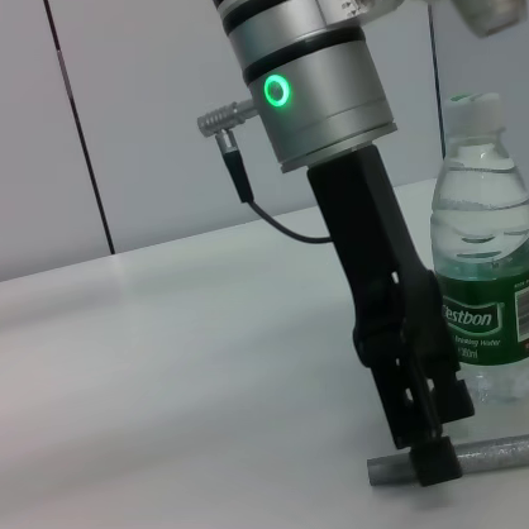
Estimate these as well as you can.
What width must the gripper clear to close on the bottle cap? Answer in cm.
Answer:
~2.1cm
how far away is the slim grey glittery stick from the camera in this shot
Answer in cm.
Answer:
~40.5cm
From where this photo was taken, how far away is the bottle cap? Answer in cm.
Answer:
~40.5cm
